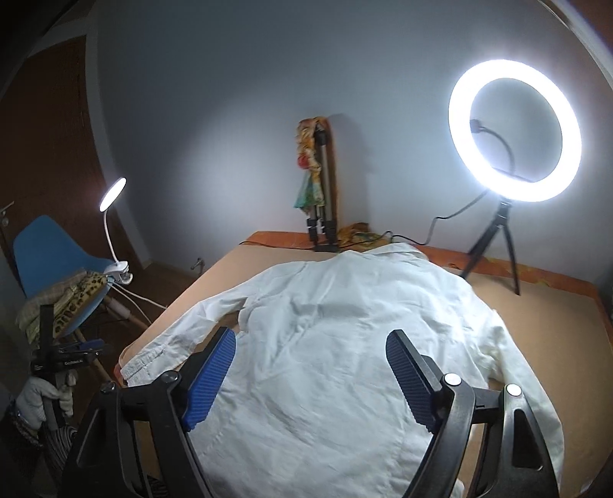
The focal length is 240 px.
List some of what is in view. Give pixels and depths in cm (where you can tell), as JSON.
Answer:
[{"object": "clip lamp", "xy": [112, 194], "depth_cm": 43.2}, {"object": "lit ring light", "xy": [515, 130]}, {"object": "folded tripod", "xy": [328, 203], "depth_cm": 58.0}, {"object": "shirt", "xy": [345, 325], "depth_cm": 39.6}, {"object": "blue chair", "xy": [49, 248]}]

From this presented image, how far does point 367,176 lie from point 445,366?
1.495ft

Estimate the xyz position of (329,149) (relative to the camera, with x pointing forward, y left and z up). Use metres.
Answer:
(0.506, -0.046, 0.266)

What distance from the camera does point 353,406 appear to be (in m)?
0.274

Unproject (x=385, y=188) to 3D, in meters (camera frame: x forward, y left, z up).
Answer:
(0.542, -0.188, 0.187)

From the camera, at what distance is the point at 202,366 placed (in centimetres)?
7.6

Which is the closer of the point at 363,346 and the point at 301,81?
the point at 363,346

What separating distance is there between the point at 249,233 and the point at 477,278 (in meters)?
0.761

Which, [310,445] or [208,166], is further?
[208,166]

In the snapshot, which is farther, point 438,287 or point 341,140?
point 341,140

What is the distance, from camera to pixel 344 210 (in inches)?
24.95

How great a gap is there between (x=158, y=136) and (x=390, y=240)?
41.08 inches

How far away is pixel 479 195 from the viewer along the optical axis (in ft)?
1.400

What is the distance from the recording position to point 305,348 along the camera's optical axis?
1.224 ft

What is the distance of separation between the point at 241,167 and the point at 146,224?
42.42 inches

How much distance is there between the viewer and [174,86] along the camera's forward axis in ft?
1.945

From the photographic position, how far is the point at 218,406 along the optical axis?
296mm

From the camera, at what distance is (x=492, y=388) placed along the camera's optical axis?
0.237m
